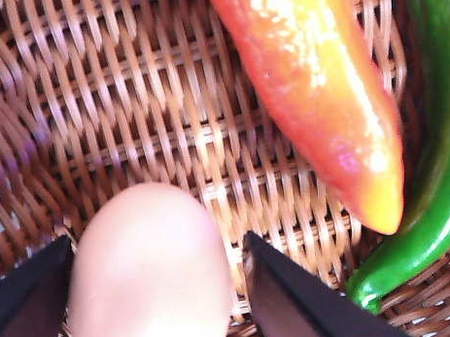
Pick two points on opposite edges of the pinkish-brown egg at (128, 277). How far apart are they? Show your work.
True size ≈ 3.9 cm
Endpoints: (72, 277), (229, 277)
Size in the image = 229 - 72 = 157 px
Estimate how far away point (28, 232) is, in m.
0.122
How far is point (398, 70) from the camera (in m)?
0.130
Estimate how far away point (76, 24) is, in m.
0.126
